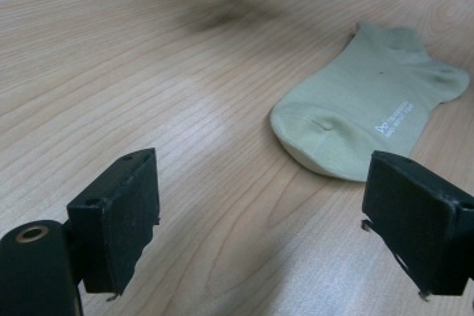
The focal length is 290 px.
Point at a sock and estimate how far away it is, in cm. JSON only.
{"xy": [354, 112], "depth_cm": 18.3}
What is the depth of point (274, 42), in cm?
20.7
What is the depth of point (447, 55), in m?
0.26
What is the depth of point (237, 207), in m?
0.13
